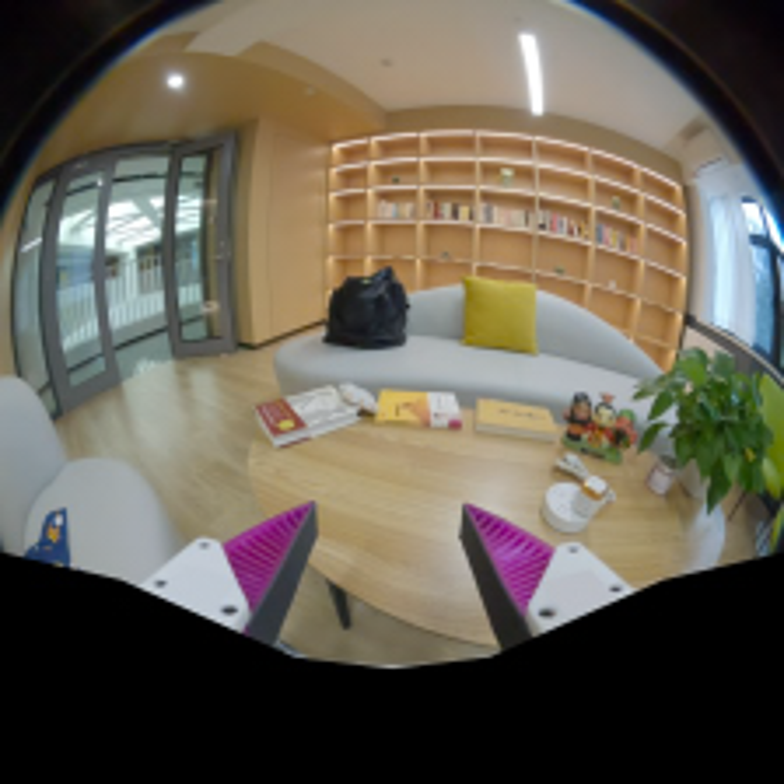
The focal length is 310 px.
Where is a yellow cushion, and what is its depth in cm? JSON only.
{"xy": [502, 316], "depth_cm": 142.7}
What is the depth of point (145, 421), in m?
1.360
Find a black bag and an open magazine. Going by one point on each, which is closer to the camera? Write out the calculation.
Black bag: pixel (369, 309), depth ≈ 126.1 cm
Open magazine: pixel (309, 414), depth ≈ 65.3 cm
Comparison: 65.3 < 126.1
Closer: open magazine
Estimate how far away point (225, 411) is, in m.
1.549
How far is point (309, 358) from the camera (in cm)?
123.1
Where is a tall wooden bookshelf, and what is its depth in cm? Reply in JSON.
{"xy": [509, 218], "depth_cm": 240.4}
